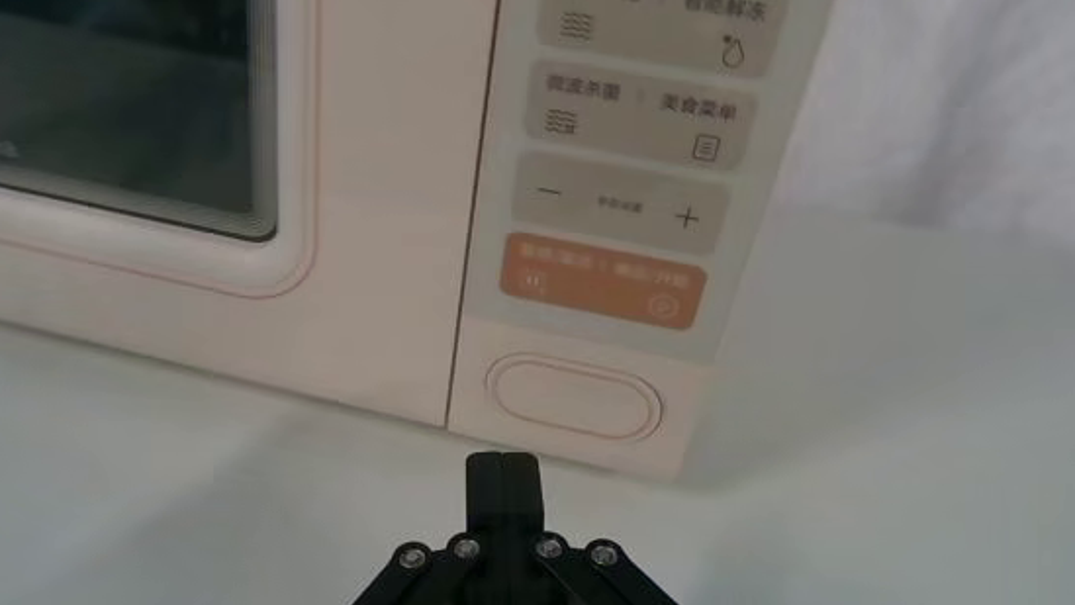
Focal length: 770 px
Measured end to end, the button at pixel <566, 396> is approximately six centimetres.
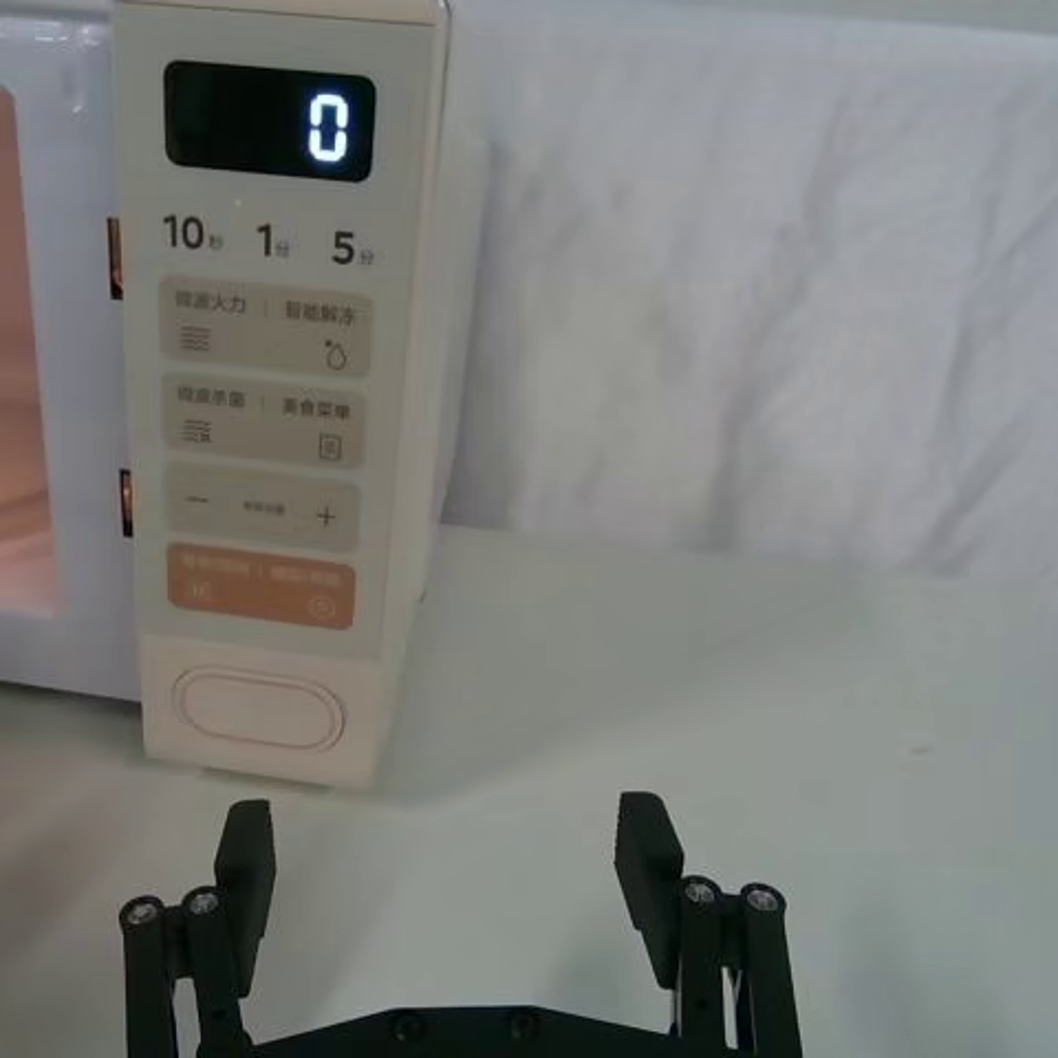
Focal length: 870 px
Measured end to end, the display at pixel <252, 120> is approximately five centimetres.
